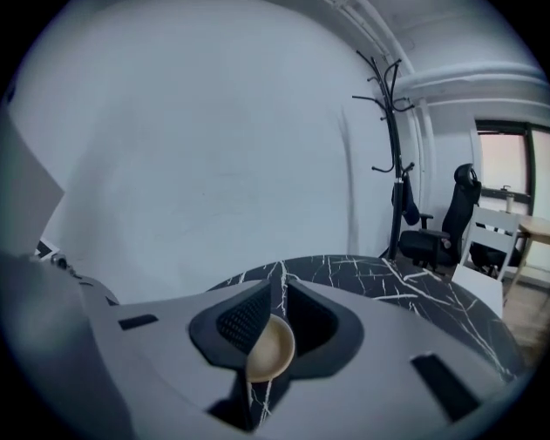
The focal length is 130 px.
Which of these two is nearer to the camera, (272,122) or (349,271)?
(349,271)

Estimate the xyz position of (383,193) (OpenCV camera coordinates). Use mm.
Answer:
(1141, -273, 1116)

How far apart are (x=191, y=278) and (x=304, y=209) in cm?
62.2

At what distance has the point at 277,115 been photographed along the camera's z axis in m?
0.524

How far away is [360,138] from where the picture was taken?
2.714 ft

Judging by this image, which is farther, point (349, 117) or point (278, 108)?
point (349, 117)

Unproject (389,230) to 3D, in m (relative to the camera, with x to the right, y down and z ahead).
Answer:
(1.455, 0.139, 1.345)

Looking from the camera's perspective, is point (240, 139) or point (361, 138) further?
point (361, 138)

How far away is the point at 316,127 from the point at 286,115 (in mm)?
204

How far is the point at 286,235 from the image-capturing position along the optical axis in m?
0.651

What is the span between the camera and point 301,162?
2.047ft

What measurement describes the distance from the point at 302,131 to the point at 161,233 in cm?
78.2

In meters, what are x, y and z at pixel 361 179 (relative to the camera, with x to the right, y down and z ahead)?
(0.672, -0.313, 0.883)

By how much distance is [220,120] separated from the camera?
429mm

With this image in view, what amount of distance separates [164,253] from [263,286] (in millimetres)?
533

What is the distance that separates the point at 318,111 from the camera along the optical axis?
619mm

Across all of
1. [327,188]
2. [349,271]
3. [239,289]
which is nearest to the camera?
[239,289]

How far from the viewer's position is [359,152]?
83.9 centimetres

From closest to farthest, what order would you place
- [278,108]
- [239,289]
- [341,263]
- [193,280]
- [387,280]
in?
[239,289] < [387,280] < [341,263] < [193,280] < [278,108]

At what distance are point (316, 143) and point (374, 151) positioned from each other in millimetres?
774

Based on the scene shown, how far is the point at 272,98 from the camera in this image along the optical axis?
49.4 cm

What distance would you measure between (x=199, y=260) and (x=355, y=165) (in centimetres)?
111.5

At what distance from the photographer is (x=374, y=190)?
3.300 ft
